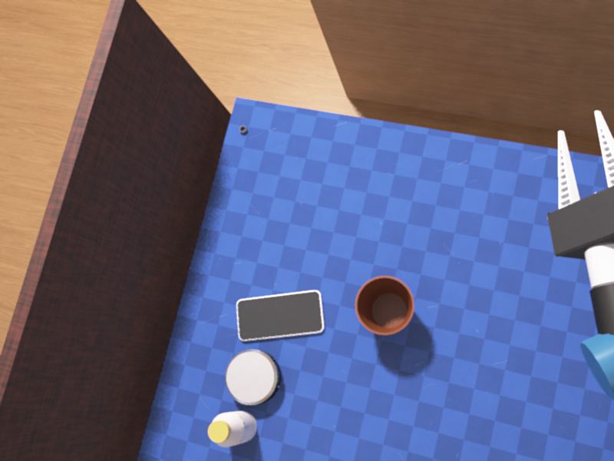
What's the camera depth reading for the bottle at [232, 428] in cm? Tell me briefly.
I'd estimate 101.9 cm.
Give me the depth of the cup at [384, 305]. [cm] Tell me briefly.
110.4 cm from the camera.
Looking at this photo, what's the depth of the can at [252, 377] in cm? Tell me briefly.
That's 109.1 cm.
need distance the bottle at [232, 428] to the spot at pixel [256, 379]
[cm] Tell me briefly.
Just about 9.4 cm.
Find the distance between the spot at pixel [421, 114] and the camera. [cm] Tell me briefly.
204.1 cm, roughly.
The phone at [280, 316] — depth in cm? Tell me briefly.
113.0 cm or so.
